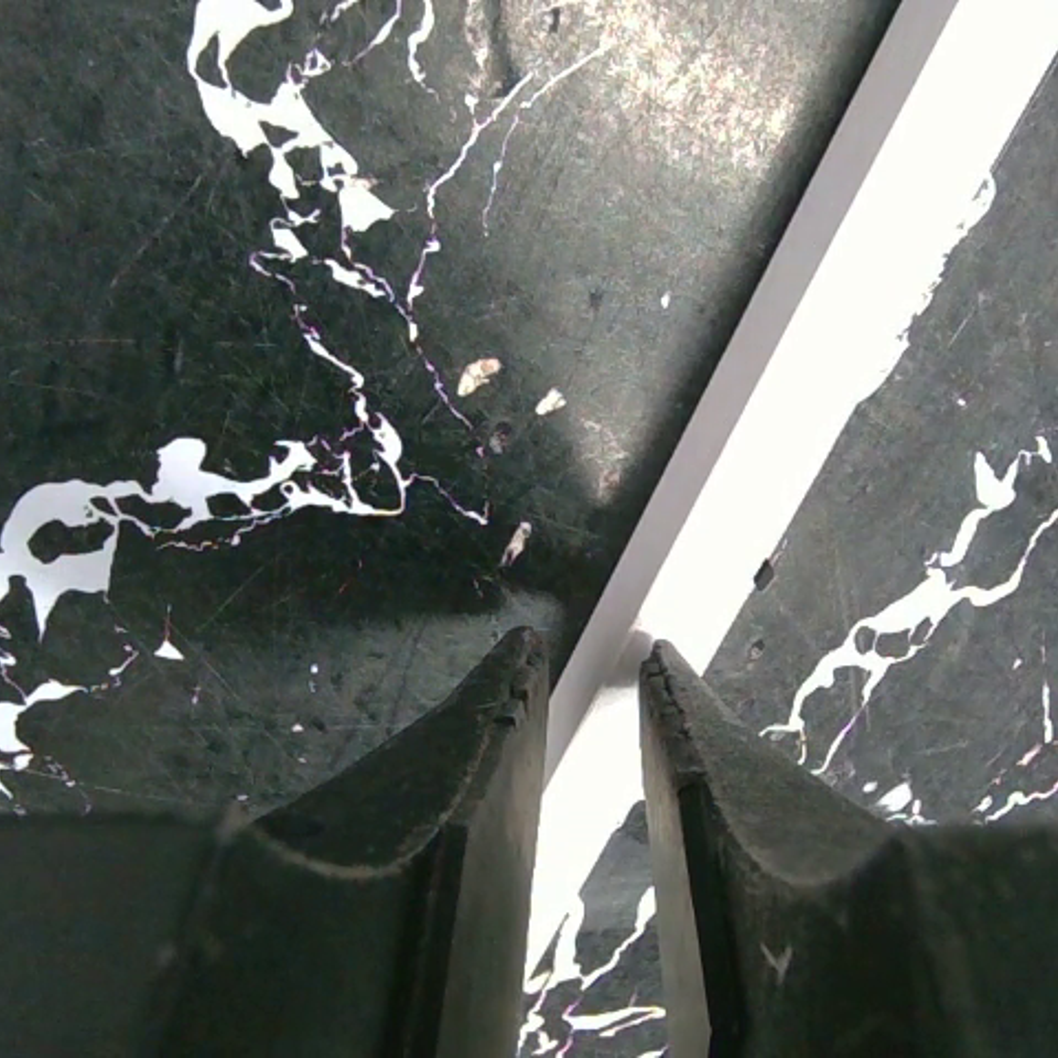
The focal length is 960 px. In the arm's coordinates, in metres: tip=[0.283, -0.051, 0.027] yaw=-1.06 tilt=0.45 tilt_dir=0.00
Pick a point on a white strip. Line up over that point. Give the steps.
White strip: pixel (968, 54)
Where the gripper would land: (572, 607)
Gap right in the image ≈ 0.055 m
Gap up in the image ≈ 0.084 m
Image right, in the arm's axes = (cos(yaw), sin(yaw)) = (cos(-1.06), sin(-1.06)) = (0.489, -0.872)
Image up, in the arm's axes = (-sin(yaw), cos(yaw)) = (0.872, 0.489)
Move = gap right * image right + gap up * image up = 0.055 * (0.489, -0.872) + 0.084 * (0.872, 0.489) = (0.100, -0.007) m
New position = tip + move = (0.283, -0.051) + (0.100, -0.007) = (0.383, -0.058) m
Length of the move = sqrt(0.100^2 + (-0.007)^2) = 0.100 m
Lined up already (within 0.02 m)? 0.100 >= 0.02, so no
